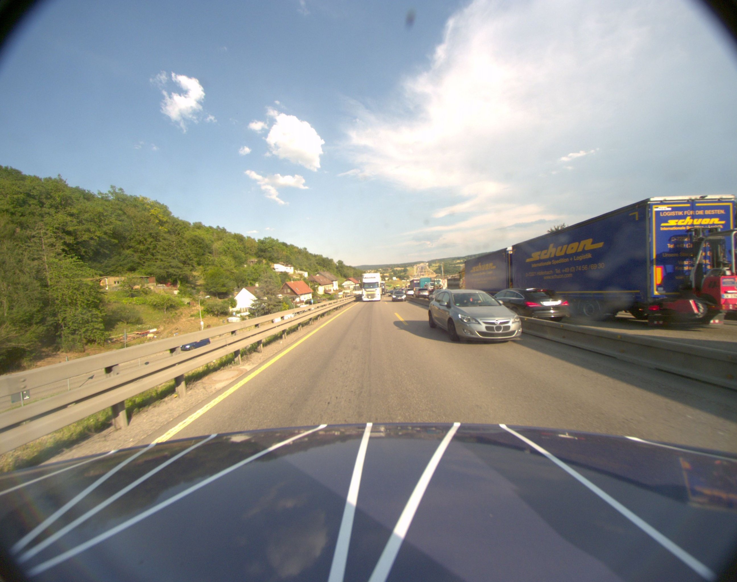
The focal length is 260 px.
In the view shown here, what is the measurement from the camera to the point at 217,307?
56.8 metres

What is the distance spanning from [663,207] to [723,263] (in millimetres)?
2219

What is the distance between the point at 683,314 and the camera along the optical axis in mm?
7450

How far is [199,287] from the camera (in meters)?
67.0

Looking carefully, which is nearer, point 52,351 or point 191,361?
point 191,361

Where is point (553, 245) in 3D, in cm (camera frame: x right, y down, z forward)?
(867, -230, 1224)

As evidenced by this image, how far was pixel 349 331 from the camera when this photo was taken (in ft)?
34.8

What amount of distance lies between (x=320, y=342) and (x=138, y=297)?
6084 centimetres

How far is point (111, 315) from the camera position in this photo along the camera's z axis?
43643 millimetres

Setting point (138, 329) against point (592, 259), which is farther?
point (138, 329)

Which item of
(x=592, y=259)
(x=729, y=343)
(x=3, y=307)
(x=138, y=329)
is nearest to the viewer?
(x=729, y=343)

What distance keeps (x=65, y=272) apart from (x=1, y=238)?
836cm

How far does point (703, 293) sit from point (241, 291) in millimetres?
76312

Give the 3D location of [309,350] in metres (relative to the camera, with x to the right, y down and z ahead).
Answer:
(-1.74, 1.63, 7.45)

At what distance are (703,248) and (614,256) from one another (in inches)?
80.0

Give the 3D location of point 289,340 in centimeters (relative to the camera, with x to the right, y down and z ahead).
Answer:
(-289, 169, 930)

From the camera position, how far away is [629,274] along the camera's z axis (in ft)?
28.2

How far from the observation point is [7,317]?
25.9m

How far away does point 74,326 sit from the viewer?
105 ft

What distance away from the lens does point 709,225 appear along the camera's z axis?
7795 millimetres

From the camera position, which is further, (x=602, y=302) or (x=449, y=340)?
(x=602, y=302)

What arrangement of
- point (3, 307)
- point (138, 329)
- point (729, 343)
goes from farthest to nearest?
point (138, 329), point (3, 307), point (729, 343)

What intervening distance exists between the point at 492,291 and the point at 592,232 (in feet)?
29.6
